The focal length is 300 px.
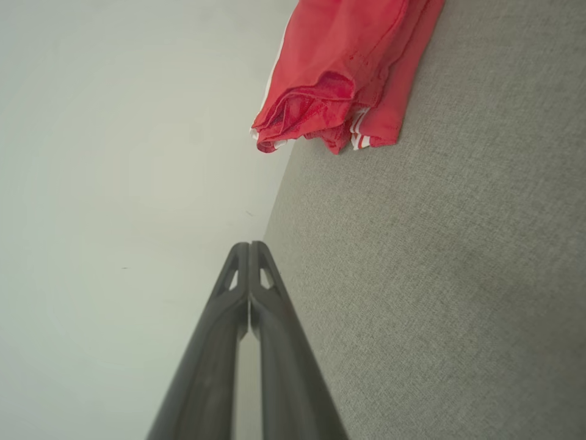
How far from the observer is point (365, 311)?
0.227m

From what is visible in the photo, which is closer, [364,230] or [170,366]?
[364,230]

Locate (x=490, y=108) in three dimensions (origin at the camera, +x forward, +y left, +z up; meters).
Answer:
(0.181, -0.109, 0.062)

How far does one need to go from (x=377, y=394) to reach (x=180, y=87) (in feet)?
1.829

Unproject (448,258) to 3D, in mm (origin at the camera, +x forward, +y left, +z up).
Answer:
(177, -87, -22)

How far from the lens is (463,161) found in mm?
187

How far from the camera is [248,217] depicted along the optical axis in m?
0.647

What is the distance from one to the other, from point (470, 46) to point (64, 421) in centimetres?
116.3

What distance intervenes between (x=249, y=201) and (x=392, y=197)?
0.433 meters

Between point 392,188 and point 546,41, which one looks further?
point 392,188

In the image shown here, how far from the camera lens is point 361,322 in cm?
22.8

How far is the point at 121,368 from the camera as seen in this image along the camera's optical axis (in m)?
0.714

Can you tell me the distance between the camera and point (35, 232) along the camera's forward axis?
0.564 m

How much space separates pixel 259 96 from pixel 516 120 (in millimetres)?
475

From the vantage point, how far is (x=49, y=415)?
0.720 metres

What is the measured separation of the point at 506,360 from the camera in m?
0.137

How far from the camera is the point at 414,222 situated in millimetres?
208

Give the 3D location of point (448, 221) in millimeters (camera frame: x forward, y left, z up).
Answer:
(184, -90, -1)

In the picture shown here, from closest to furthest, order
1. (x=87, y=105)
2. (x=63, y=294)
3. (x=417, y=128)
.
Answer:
(x=417, y=128) → (x=87, y=105) → (x=63, y=294)

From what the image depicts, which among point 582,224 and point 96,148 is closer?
point 582,224

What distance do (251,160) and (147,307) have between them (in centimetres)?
42.6

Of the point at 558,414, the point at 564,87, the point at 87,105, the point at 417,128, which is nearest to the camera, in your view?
the point at 558,414

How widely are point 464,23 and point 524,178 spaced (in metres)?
0.127
